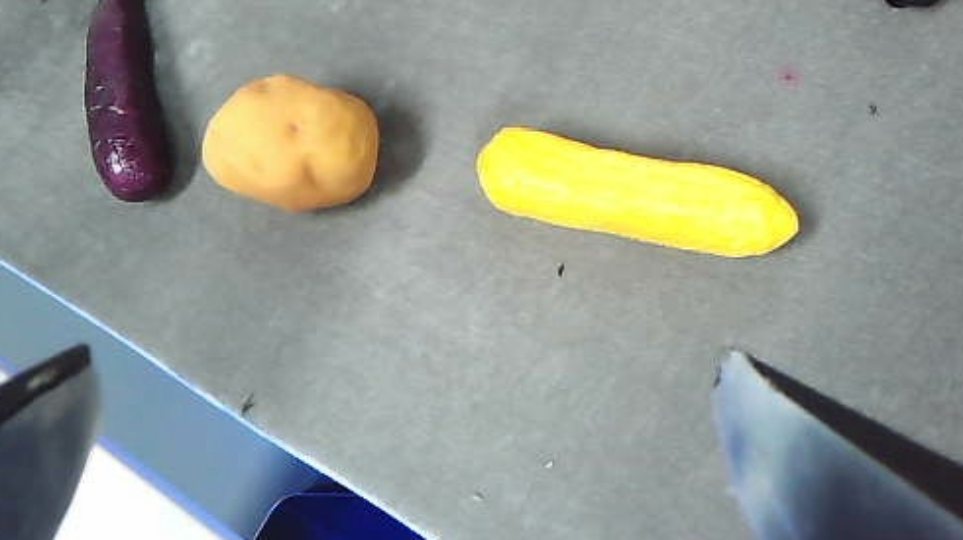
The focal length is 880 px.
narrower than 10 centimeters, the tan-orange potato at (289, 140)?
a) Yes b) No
a
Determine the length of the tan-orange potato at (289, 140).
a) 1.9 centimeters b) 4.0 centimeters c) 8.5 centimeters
c
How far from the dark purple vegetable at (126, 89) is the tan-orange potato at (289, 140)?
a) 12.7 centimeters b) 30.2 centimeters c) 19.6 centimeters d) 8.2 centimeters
a
